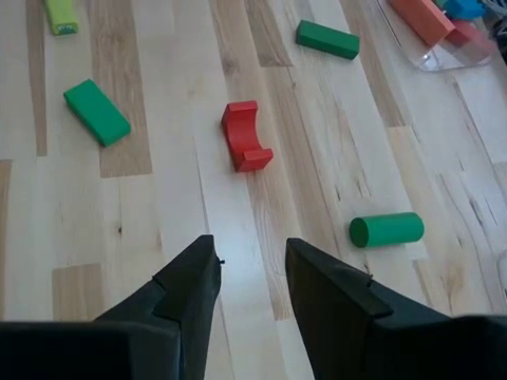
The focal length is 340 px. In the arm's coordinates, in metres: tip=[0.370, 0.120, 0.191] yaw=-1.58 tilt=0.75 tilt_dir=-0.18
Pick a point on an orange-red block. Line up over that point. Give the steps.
Orange-red block: pixel (250, 157)
Where the gripper would land: (196, 297)
Gap right in the picture ≈ 0.043 m
Gap up in the picture ≈ 0.118 m
Picture right, in the arm's axes = (cos(yaw), sin(yaw)) = (cos(-1.58), sin(-1.58)) = (-0.009, -1.000)
Picture up, in the arm's axes = (-sin(yaw), cos(yaw)) = (1.000, -0.009)
Move = gap right × picture right + gap up × picture up = 0.043 × (-0.009, -1.000) + 0.118 × (1.000, -0.009) = (0.118, -0.044) m
Target = tip + move = (0.370, 0.120) + (0.118, -0.044) = (0.488, 0.076) m
Length of the move = √(0.118² + (-0.044)²) = 0.126 m
Lined up before the move (within 0.02 m)? 0.126 ≥ 0.02, so no
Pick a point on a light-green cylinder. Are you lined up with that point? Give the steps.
Light-green cylinder: pixel (394, 228)
Where the gripper would land: (196, 297)
Gap right in the picture ≈ 0.179 m
Gap up in the picture ≈ 0.062 m
Picture right, in the arm's axes = (cos(yaw), sin(yaw)) = (cos(-1.58), sin(-1.58)) = (-0.009, -1.000)
Picture up, in the arm's axes = (-sin(yaw), cos(yaw)) = (1.000, -0.009)
Move = gap right × picture right + gap up × picture up = 0.179 × (-0.009, -1.000) + 0.062 × (1.000, -0.009) = (0.060, -0.180) m
Target = tip + move = (0.370, 0.120) + (0.060, -0.180) = (0.430, -0.060) m
Length of the move = √(0.060² + (-0.180)²) = 0.190 m
Lined up (within 0.02 m)? 0.190 ≥ 0.02, so no
